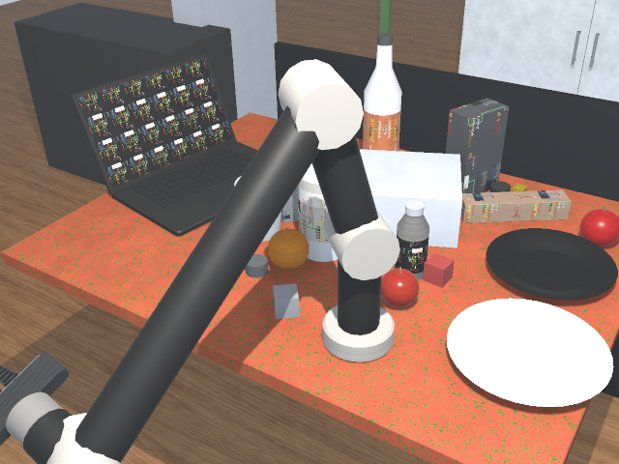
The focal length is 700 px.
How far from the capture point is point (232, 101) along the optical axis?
2.620 m

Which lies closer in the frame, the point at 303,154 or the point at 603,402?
the point at 303,154

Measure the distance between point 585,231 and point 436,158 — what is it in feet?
0.993

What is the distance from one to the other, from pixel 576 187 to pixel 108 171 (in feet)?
3.360

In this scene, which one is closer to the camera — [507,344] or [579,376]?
[579,376]

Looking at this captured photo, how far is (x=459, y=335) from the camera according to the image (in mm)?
1037

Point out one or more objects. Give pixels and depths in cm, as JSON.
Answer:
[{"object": "box", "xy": [515, 206], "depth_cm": 131.6}, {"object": "bottle", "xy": [413, 239], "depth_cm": 113.5}, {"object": "plate", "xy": [530, 352], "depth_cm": 102.0}]

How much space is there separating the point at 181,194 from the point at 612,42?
1.675m

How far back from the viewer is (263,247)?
1274mm

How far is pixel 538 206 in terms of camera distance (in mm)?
1318

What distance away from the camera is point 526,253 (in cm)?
123.5

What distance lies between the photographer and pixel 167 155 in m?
1.522

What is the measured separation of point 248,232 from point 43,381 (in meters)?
0.310

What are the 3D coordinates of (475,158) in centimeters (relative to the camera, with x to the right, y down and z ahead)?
(32.4, -14.5, 136.5)

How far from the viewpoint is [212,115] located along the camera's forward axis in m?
1.598

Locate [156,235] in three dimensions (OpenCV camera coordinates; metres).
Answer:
(-0.290, 0.006, 1.317)

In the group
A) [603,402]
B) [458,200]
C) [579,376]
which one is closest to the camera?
[579,376]

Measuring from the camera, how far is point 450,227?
1240mm
